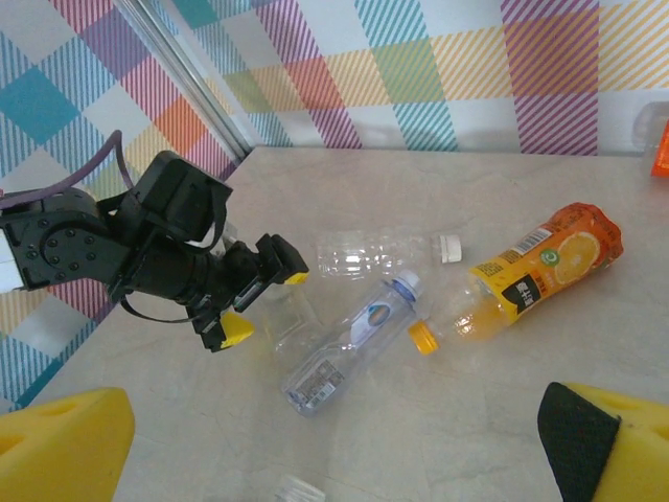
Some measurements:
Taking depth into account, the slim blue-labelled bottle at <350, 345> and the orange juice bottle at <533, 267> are 7.8 inches apart.
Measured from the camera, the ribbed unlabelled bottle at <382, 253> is 18.0 inches away.
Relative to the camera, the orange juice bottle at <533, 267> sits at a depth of 14.1 inches.
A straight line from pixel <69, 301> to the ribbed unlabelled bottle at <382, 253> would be 23.5 inches long.
